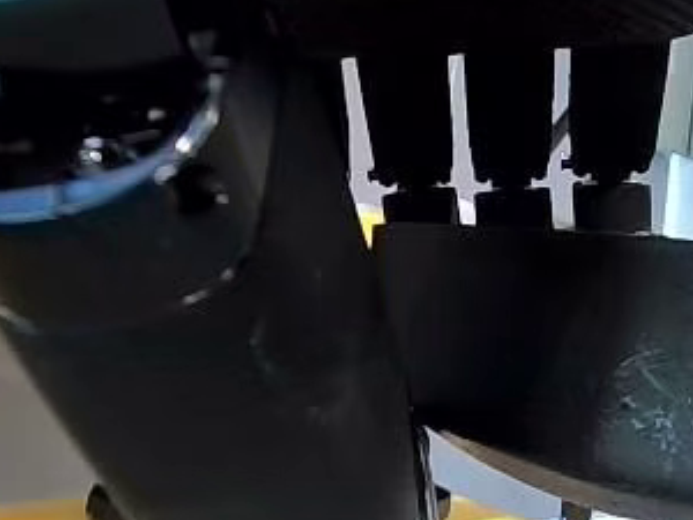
Ranking the spot at pixel <197, 412> and the spot at pixel <416, 315> by depth, the farther comes out as the spot at pixel <416, 315>.
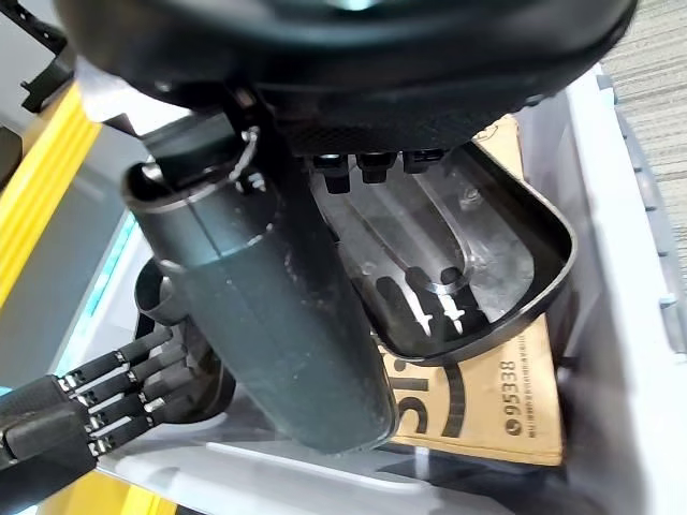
Ranking the spot at pixel <656, 150> and the spot at pixel <148, 425> by depth, the farther comes out as the spot at pixel <656, 150>.
